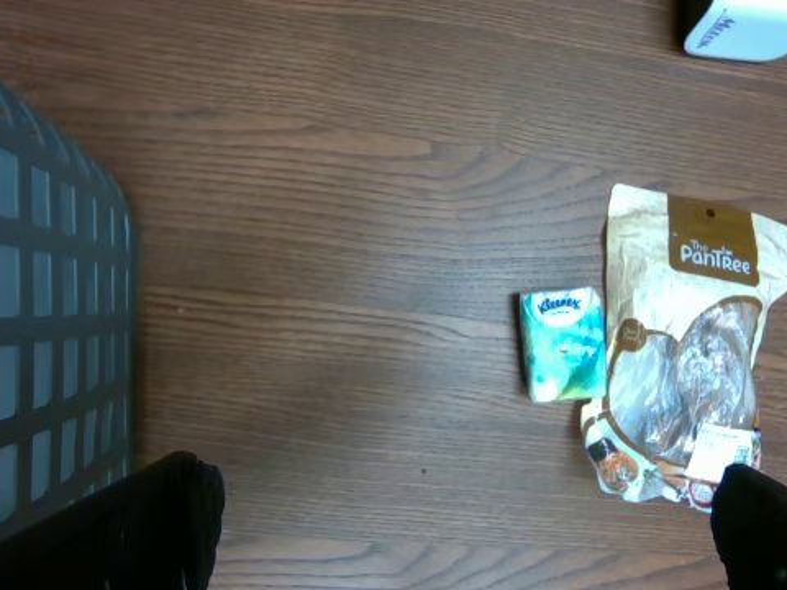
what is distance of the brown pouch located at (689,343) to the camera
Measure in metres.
~0.376 metres

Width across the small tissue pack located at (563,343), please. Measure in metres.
~0.056 metres

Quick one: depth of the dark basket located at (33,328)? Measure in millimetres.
~213 millimetres

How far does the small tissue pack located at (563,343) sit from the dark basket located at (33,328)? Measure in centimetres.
~28.4 centimetres

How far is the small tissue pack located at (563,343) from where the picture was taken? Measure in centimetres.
~36.1 centimetres

